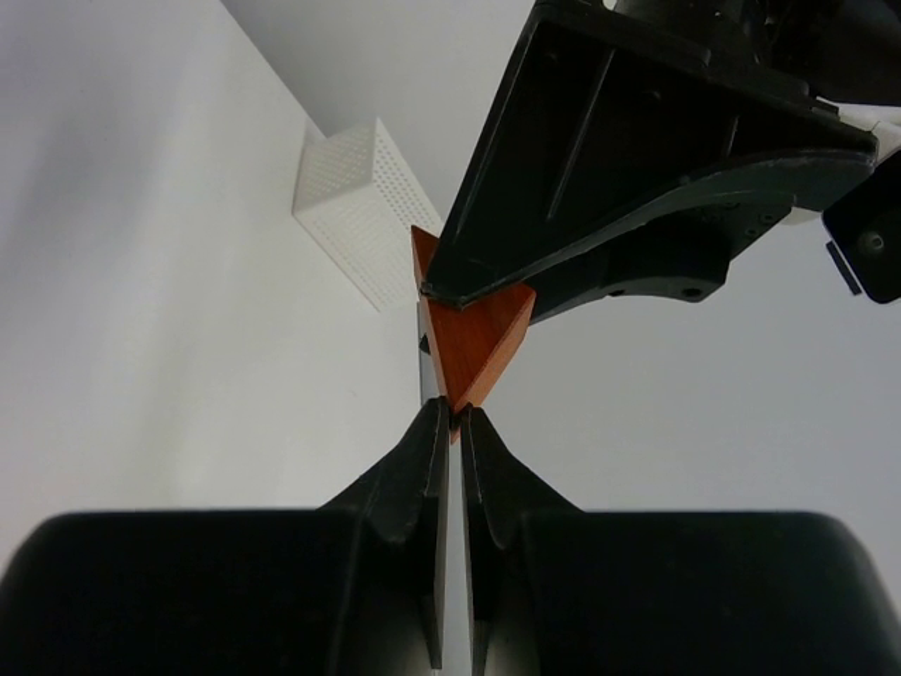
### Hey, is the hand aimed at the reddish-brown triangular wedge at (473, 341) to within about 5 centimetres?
yes

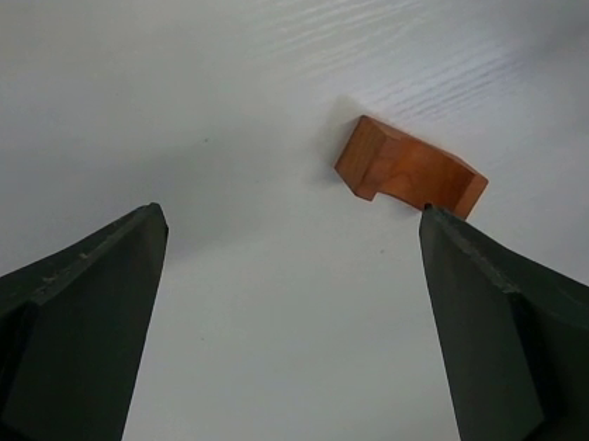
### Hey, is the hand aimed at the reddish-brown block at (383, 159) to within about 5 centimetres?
no

